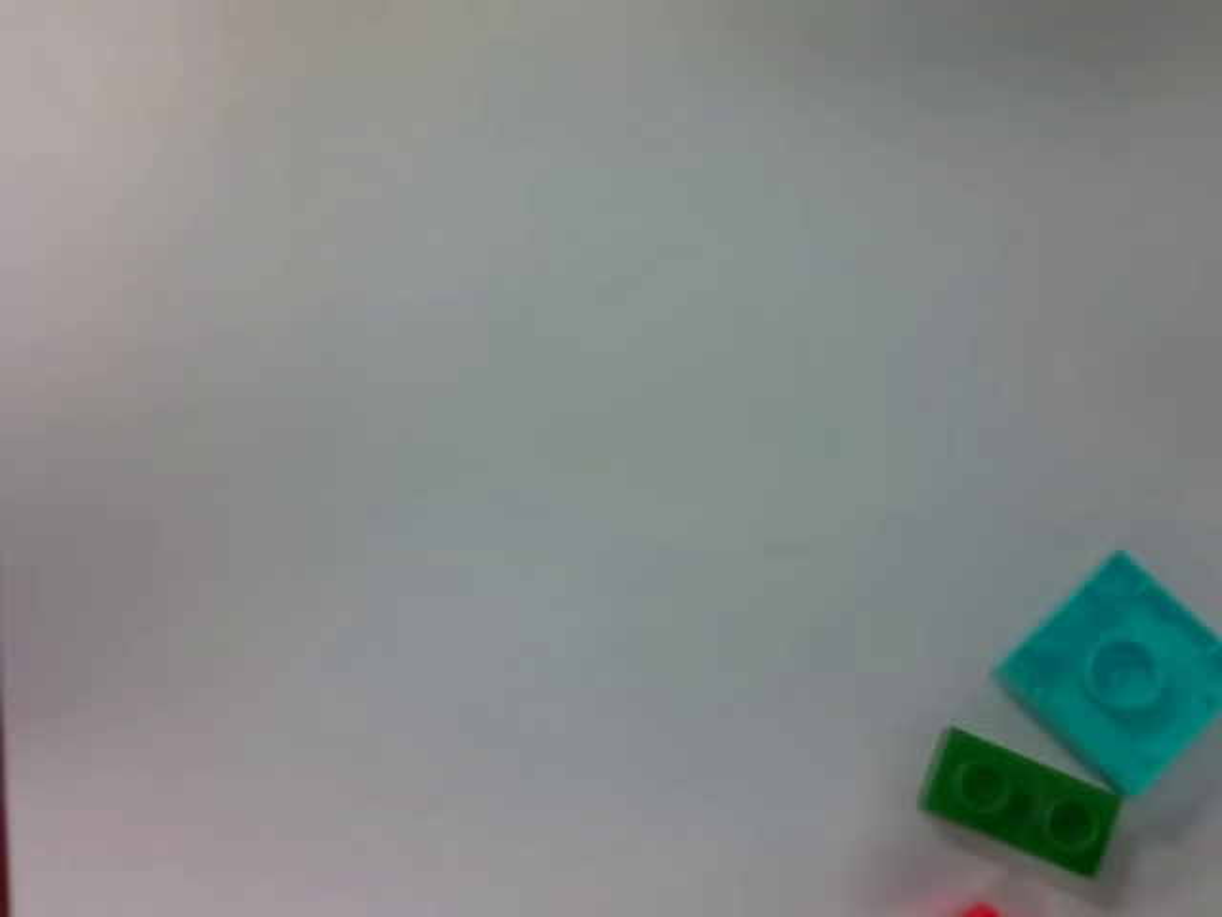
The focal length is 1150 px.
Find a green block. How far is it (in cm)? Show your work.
Location: (1016, 805)
Edge pixels: (1004, 843), (1037, 764)
Span in pixels = sqrt((1037 - 1004)^2 + (843 - 764)^2) = 86 px
Actual span ≈ 1.5 cm
Distance = focal length * actual span / span in pixels = 1150 * 1.5 / 86 = 20.1 cm
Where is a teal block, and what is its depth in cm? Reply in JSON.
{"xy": [1112, 669], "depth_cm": 21.5}
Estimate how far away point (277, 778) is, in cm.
23.4
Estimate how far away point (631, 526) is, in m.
0.24
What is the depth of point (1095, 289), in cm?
24.1
